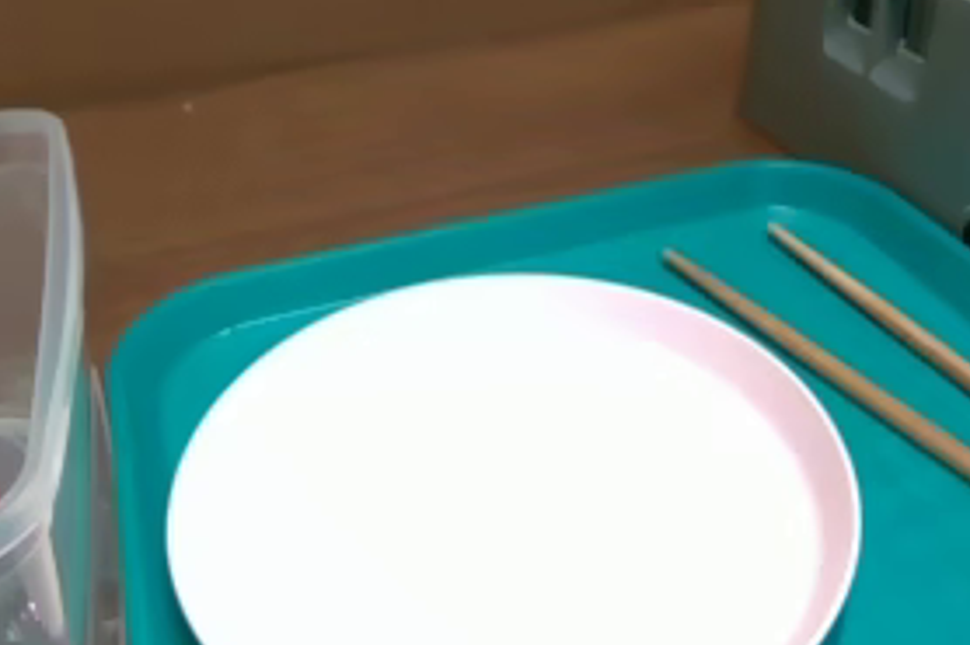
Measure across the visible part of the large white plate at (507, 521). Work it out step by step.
Actual size ≈ 17.9 cm
Edges: (165, 531), (860, 531)
Apparent size = 860 - 165 = 695 px
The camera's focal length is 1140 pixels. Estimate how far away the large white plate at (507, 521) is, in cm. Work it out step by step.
Depth = focal length · actual size / apparent size = 1140 · 17.9 / 695 = 29.4 cm
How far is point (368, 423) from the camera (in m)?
0.350
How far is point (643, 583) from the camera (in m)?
0.295
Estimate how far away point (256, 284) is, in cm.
40.9
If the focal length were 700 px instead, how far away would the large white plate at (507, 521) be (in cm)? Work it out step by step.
Depth = focal length · actual size / apparent size = 700 · 17.9 / 695 = 18.0 cm
